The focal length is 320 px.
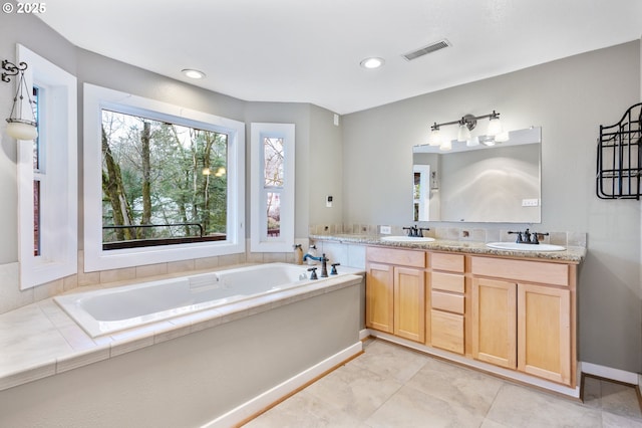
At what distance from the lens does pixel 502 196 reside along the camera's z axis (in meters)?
2.77

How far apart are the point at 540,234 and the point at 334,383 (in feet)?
6.53

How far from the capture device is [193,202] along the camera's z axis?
321 cm

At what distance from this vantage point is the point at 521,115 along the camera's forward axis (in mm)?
2676

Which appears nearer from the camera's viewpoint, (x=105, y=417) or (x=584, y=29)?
(x=105, y=417)

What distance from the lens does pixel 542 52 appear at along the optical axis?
237cm

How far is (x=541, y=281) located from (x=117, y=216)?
3330mm

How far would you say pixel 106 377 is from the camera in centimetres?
134

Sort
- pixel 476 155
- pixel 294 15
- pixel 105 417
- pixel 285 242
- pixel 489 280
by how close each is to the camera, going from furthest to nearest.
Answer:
pixel 285 242
pixel 476 155
pixel 489 280
pixel 294 15
pixel 105 417

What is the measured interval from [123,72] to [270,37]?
50.5 inches

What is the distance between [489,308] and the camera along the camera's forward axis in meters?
2.34

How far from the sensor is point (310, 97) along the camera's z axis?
130 inches

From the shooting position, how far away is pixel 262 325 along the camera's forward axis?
6.44 feet

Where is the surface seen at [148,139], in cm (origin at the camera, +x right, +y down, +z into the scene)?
(-156, -68, 289)

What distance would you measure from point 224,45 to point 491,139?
7.61 feet

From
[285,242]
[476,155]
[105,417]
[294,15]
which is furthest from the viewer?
[285,242]

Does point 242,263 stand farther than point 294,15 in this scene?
Yes

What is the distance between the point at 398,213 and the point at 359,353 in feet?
4.86

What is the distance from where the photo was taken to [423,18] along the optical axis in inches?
76.1

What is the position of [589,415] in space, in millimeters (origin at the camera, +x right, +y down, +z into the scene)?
(1596, 1197, 1892)

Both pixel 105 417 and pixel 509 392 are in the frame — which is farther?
pixel 509 392

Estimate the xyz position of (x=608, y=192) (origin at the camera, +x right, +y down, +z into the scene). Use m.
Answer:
(2.09, -0.16, 2.31)

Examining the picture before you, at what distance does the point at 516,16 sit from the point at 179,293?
9.95ft
